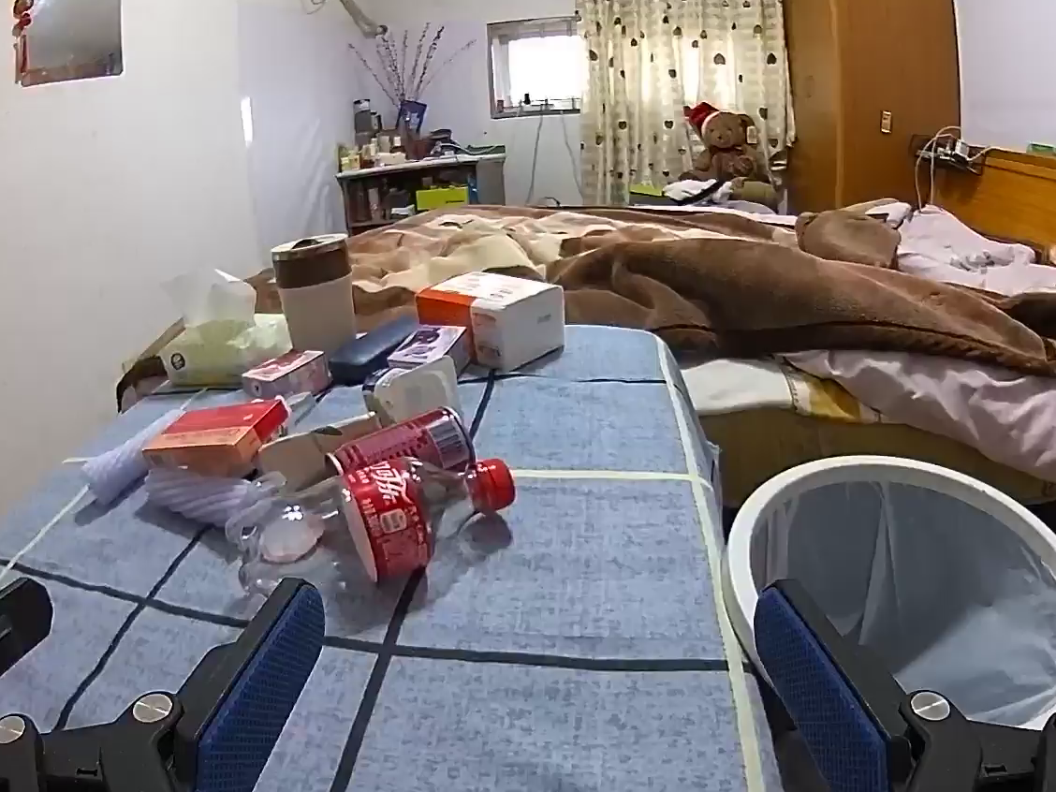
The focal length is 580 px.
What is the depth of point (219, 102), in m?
1.53
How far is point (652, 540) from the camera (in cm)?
31.0
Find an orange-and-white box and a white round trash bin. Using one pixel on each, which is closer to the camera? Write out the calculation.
Orange-and-white box: at (512, 319), depth ~ 51.7 cm
White round trash bin: at (913, 556), depth ~ 34.3 cm
Compare the depths: 34.3 < 51.7
Closer: white round trash bin
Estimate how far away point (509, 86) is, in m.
2.49
